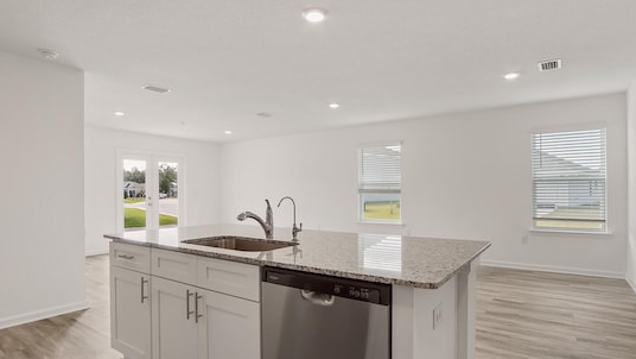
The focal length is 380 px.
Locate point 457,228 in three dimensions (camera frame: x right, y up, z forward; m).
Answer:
(2.20, -0.78, 5.97)

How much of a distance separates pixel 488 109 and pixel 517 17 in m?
3.30

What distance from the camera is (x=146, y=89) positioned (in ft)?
14.7

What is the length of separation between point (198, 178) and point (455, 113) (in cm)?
595

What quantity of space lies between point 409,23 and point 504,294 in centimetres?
316

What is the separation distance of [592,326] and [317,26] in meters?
3.40

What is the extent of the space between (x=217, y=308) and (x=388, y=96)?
12.0 feet

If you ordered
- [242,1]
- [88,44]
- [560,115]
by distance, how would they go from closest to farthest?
[242,1], [88,44], [560,115]

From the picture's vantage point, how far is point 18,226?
3368 mm

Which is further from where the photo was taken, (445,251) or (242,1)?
(242,1)

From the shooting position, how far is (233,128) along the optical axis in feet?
24.1

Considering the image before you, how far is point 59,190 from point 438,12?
3.66 meters

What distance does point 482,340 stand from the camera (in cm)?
296

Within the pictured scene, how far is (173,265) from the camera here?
7.33ft

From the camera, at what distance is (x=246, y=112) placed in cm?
582

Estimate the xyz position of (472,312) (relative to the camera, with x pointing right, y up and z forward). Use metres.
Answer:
(0.82, -0.70, 2.00)

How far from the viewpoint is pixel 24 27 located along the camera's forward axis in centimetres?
280

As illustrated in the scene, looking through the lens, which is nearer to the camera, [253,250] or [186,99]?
[253,250]

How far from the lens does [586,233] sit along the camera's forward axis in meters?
4.99

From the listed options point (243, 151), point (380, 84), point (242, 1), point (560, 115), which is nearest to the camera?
point (242, 1)

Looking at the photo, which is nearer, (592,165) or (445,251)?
(445,251)

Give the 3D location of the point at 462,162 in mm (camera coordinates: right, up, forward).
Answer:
(2271, 270, 5961)

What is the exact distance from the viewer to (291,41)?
303 centimetres
